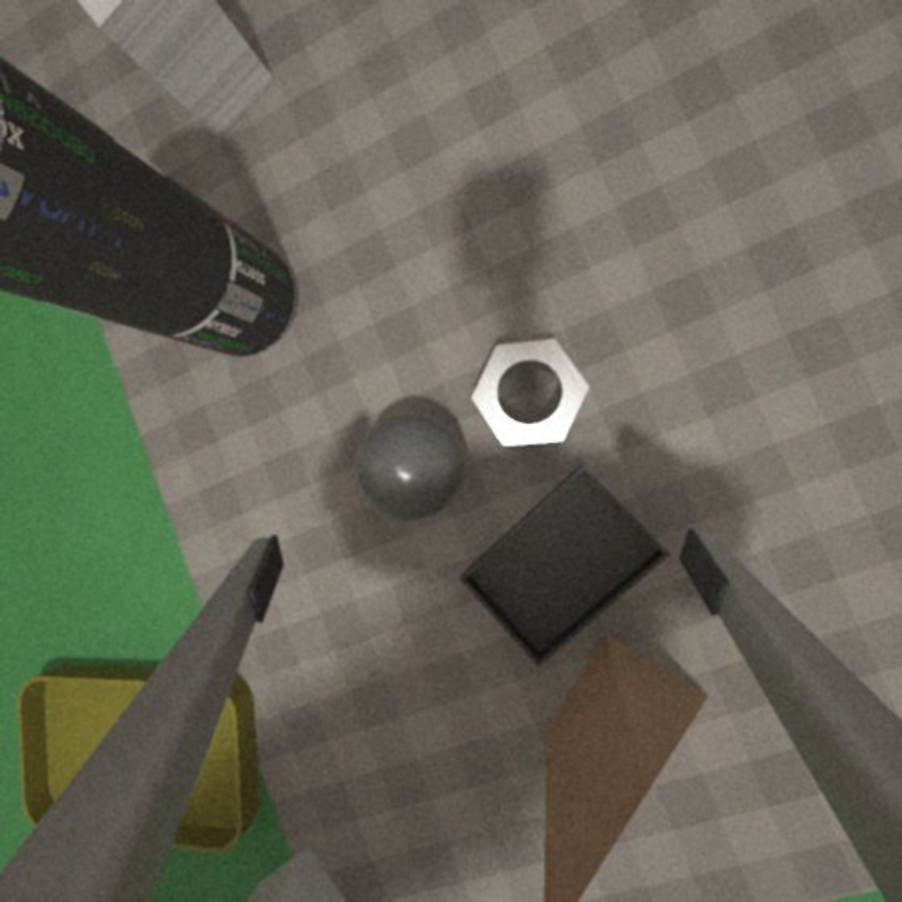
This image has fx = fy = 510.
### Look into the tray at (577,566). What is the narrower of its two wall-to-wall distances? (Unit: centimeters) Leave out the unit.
4

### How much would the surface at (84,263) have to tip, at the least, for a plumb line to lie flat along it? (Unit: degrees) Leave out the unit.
0

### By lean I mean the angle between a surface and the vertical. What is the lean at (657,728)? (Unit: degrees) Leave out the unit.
0

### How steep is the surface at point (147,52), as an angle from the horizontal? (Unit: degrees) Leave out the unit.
90

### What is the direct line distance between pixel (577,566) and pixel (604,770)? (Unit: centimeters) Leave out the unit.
8

